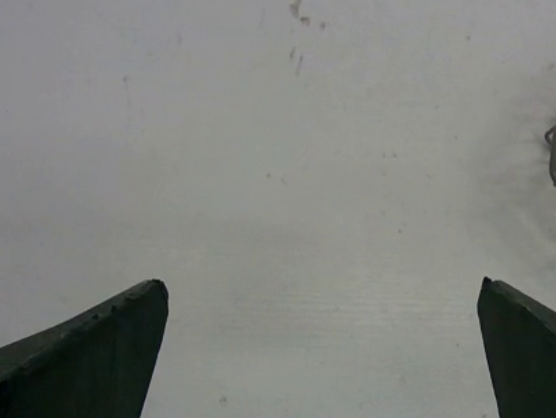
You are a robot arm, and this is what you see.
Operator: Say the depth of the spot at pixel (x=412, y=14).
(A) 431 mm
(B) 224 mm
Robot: A
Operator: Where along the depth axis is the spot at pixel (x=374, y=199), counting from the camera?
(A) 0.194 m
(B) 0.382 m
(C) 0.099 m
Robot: B
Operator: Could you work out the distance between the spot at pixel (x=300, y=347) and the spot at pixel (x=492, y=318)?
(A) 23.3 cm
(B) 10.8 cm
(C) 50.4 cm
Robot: A
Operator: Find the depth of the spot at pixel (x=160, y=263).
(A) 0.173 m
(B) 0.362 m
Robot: B
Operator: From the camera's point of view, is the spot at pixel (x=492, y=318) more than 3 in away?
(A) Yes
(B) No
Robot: A
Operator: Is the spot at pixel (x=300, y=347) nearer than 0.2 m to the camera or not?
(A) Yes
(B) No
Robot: B
